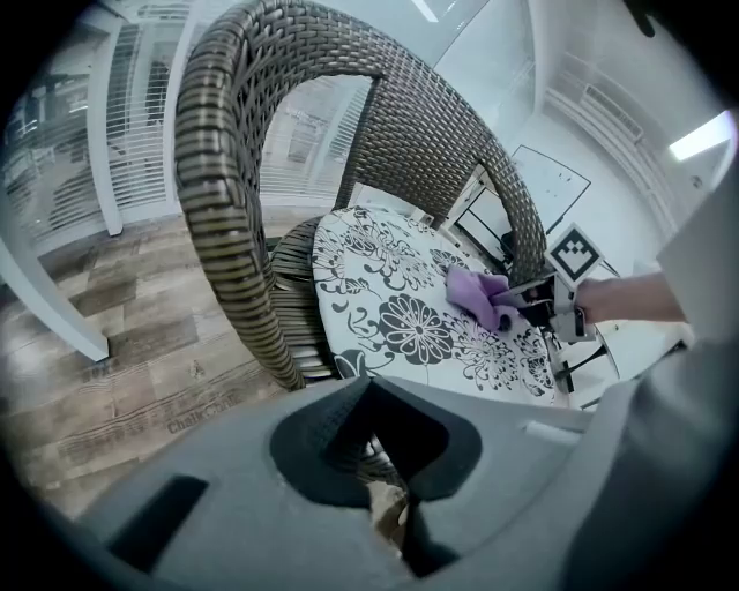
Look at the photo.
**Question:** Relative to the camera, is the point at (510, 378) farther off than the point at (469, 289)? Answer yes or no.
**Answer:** No.

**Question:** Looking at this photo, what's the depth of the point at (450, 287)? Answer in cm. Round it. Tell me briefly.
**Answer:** Approximately 25 centimeters.

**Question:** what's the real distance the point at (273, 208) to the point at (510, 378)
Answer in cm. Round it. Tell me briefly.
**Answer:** Estimated: 113 centimeters.

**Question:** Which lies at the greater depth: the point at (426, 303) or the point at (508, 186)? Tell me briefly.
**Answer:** The point at (508, 186), by depth.

